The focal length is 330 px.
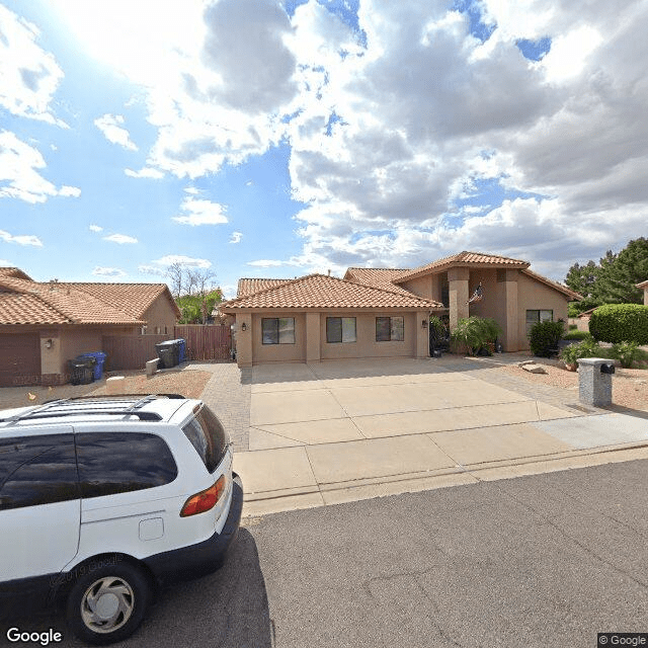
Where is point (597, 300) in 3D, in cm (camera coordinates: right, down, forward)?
(2933, -255, 3553)

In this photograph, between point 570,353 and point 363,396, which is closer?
point 363,396

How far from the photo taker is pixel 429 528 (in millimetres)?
3828

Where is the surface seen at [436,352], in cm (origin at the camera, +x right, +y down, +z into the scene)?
(599, 153, 1759)

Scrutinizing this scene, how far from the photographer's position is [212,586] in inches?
119

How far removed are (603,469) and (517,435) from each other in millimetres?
1517

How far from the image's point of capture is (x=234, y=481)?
3764 mm

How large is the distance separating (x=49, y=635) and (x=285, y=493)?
8.76ft

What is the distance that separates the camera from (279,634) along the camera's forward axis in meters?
2.53

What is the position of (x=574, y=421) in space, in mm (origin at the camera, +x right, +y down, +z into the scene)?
(5567, 2170, 7371)

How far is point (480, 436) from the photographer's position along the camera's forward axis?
21.8 feet

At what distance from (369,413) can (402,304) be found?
9.77 meters

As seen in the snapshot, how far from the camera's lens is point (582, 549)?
3408mm

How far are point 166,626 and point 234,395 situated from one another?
7.89 metres

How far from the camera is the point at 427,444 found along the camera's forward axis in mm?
6309

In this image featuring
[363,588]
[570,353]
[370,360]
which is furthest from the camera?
[370,360]

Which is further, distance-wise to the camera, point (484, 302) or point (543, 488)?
point (484, 302)

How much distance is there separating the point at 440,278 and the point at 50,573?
69.6ft

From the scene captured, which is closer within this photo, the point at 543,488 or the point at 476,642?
the point at 476,642

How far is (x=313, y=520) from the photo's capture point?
404 cm

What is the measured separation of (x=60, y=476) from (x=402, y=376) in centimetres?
1135

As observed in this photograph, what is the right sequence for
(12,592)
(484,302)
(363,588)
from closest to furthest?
(12,592) < (363,588) < (484,302)

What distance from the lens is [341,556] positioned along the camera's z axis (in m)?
3.38
